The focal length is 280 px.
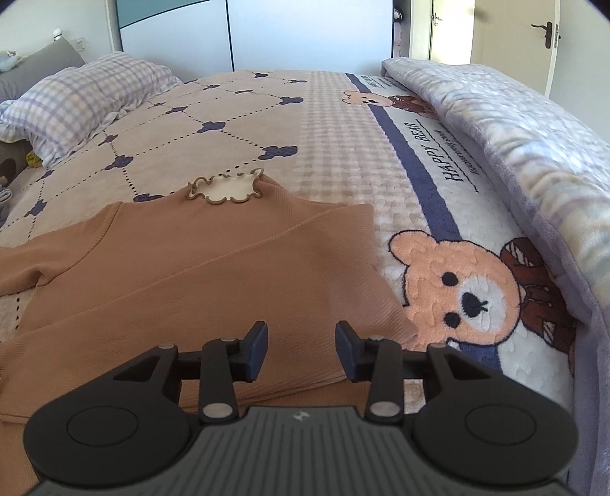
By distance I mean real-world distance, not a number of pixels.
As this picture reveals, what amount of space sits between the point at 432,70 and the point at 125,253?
0.789 metres

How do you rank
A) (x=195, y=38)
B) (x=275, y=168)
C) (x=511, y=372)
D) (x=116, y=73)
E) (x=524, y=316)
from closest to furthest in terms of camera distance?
(x=511, y=372)
(x=524, y=316)
(x=275, y=168)
(x=116, y=73)
(x=195, y=38)

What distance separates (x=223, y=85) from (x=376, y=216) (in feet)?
2.826

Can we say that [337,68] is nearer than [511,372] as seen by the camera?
No

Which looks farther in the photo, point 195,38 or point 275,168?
point 195,38

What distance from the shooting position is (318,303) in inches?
7.58

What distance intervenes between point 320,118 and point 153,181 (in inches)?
13.19

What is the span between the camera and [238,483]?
3.6cm

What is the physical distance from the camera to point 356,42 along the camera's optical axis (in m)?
1.167

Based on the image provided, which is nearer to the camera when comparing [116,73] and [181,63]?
[116,73]

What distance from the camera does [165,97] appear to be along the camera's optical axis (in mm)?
829

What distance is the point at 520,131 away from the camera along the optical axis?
25.4 centimetres

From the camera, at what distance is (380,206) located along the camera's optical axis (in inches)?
11.47

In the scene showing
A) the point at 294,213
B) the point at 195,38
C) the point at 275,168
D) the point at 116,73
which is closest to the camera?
the point at 294,213

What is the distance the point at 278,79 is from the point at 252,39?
68.9 cm

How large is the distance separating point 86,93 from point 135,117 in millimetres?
201

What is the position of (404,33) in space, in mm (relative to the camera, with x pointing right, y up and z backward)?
(562, 1221, -1097)

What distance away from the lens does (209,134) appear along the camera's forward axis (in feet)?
1.621

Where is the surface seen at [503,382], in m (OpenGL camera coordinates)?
(0.054, -0.033, -0.056)

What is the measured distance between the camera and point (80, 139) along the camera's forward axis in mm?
563

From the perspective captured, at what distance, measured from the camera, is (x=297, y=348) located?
17.0 centimetres

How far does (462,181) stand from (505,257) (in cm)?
15.1

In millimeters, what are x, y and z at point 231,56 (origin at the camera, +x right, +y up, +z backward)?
(-385, 1123, -1249)
